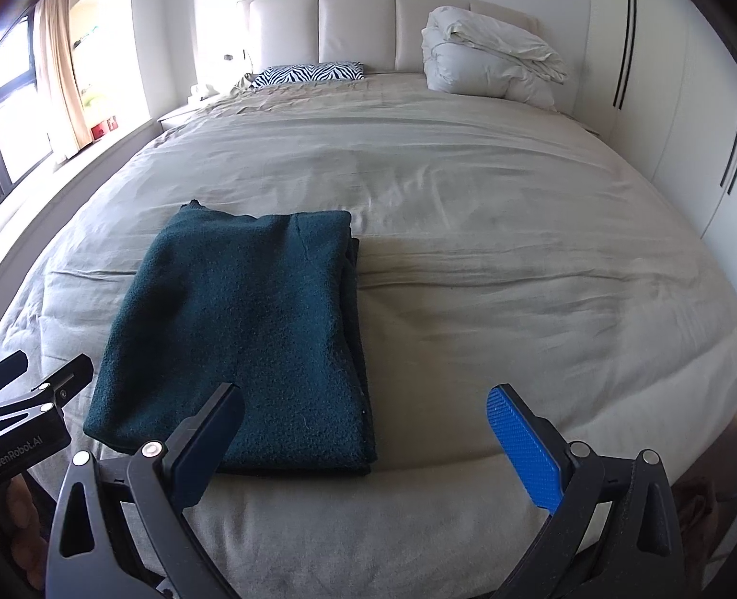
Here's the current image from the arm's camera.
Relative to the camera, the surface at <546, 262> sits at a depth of 0.305 meters.
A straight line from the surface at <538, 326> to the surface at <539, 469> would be 0.215 meters long.
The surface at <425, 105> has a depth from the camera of 0.821 meters.
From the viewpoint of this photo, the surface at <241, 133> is 0.625 meters away.
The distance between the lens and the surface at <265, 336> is 0.172 meters.
